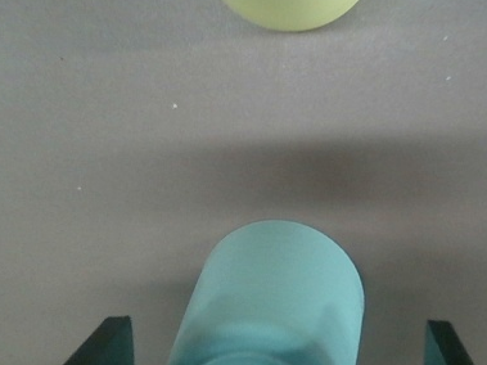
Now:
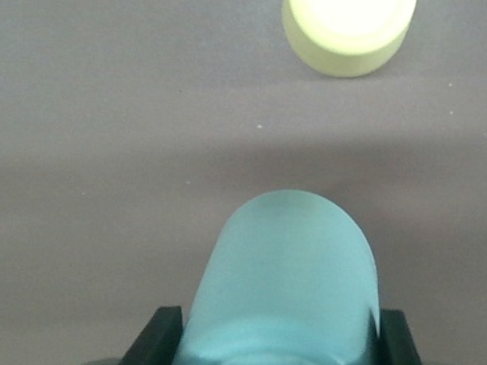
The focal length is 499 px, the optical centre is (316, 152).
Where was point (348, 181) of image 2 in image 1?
[304, 181]
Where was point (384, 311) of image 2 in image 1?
on the gripper
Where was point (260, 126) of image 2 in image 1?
[175, 105]
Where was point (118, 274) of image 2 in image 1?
out of view
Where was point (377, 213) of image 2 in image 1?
[345, 226]
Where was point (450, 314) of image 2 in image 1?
out of view
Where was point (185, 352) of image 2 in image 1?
moved
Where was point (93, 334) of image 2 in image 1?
out of view
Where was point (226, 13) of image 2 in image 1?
out of view
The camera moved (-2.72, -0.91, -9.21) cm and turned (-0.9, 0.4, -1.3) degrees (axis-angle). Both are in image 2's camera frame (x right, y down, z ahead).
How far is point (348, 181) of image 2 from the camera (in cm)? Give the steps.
Match in image 1: (304, 181)
Lens distortion: small
Corrected for the turn = (304, 181) rotated by (0.9, -0.4, 1.3) degrees = (300, 173)
Parallax in x = 300 - 348 = -48 px
Pixels from centre = 300 - 316 = -16 px
Depth = (focal length * move right - pixels from centre * move ahead) / parallax = (499 * (-2.72) - (-16) * (-9.21)) / (-48) = (-1357.28 - 147.36) / (-48) = -1504.64 / (-48) = 31.3 cm
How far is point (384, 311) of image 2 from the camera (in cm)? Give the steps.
Match in image 1: it moves with the camera, so can't triangulate
Depth by eye ~ 15.0 cm
